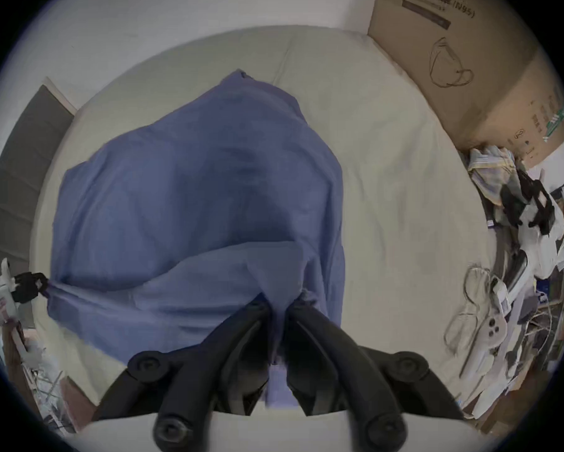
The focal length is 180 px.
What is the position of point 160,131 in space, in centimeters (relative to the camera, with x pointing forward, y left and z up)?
(20.1, 18.2, 14.1)

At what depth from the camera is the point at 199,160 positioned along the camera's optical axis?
18.9 centimetres

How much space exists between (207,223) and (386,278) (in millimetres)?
200

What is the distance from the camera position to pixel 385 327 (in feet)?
0.506

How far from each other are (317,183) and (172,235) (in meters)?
0.167

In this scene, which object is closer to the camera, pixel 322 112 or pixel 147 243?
pixel 147 243

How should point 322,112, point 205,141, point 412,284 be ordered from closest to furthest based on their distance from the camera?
point 412,284, point 205,141, point 322,112

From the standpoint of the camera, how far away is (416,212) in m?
0.184

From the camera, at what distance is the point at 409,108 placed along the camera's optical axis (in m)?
0.231

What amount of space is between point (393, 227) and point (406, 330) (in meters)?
0.125

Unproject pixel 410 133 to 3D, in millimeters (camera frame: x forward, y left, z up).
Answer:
(214, -211, 148)

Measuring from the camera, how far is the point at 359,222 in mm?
181

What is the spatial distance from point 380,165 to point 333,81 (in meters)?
0.189

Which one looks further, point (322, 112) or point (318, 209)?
point (322, 112)

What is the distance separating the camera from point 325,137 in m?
0.207

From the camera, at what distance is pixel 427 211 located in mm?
184

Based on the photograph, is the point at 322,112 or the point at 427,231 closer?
the point at 427,231

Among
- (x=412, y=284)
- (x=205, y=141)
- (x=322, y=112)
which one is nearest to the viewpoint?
(x=412, y=284)

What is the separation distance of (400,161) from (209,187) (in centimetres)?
25.1

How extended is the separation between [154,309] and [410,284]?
29.2 cm

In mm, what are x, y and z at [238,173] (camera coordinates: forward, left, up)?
(179, 46, 56)

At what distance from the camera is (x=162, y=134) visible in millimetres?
199

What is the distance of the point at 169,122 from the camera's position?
201 mm
